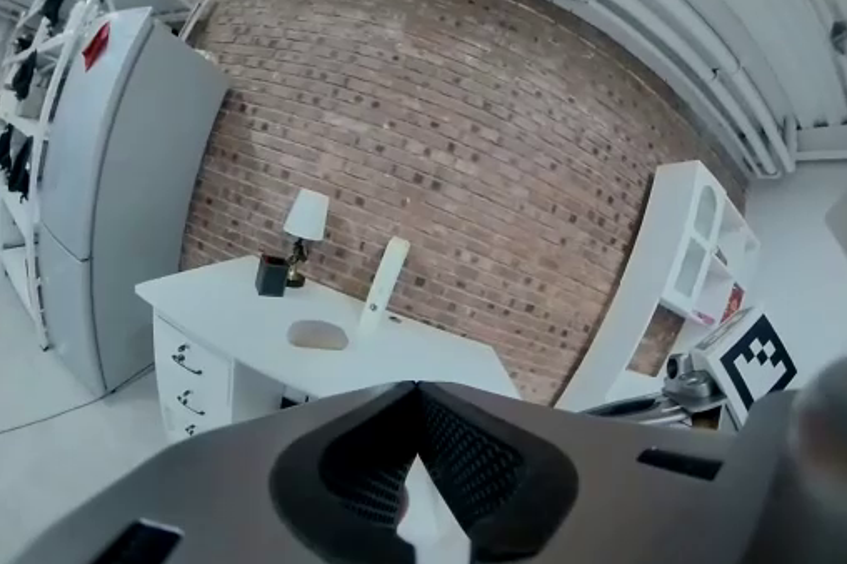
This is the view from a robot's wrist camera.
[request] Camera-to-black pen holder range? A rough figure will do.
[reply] 77 cm
